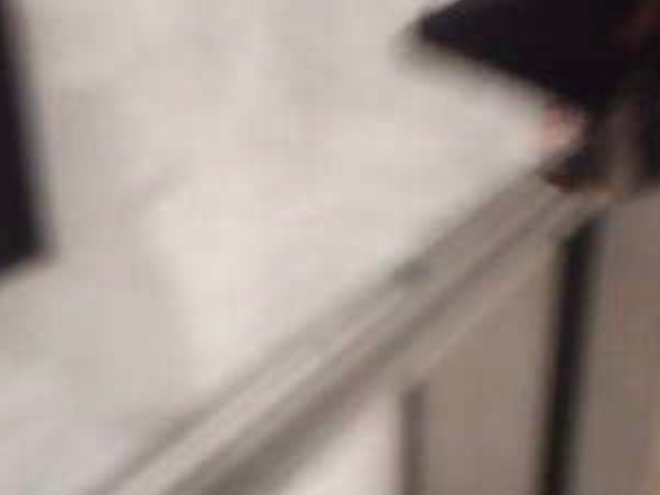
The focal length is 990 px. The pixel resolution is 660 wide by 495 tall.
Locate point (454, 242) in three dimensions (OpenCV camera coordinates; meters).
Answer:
(0.111, -0.005, 0.881)

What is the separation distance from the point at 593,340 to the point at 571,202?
25.6 centimetres

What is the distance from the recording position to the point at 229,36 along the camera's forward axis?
553 millimetres

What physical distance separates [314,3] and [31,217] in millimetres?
240

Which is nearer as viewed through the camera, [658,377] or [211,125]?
[211,125]

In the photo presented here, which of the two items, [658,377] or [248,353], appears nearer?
[248,353]

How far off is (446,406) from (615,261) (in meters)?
0.41

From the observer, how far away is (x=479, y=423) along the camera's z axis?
140.7 cm

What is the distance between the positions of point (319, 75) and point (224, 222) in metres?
0.12

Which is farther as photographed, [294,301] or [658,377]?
[658,377]

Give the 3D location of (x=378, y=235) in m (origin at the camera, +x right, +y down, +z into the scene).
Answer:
(0.037, -0.009, 0.762)

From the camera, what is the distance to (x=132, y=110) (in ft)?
1.66

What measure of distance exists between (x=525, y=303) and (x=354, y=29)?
2.148 ft

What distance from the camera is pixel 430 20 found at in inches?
12.09

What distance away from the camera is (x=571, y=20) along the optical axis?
0.896 feet

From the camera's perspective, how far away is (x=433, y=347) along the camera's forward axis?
2.520 ft

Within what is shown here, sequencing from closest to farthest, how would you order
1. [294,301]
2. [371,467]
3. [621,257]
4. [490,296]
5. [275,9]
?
[275,9], [294,301], [490,296], [621,257], [371,467]

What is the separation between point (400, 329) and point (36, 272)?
0.37 m

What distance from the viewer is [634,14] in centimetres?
25.3

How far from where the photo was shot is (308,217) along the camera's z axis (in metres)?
0.67

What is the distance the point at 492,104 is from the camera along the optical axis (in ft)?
2.86

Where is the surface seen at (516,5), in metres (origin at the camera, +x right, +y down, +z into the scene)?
(0.052, -0.067, 0.285)

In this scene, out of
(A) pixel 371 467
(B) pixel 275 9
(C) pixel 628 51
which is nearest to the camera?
(C) pixel 628 51
